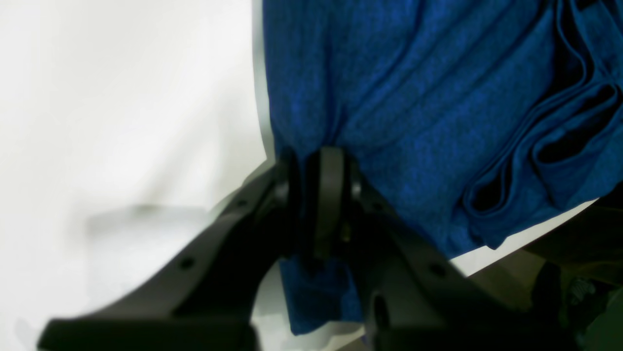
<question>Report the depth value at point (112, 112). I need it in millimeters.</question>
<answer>Around 98 mm.</answer>
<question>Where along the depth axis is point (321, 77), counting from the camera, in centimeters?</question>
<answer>Around 9.8 cm.</answer>
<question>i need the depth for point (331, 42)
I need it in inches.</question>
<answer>Around 4.0 in.</answer>
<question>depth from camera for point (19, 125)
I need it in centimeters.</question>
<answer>Around 8.9 cm.</answer>
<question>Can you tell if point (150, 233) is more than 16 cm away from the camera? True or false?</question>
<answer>False.</answer>
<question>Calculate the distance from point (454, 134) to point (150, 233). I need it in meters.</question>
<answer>Around 0.139 m.</answer>
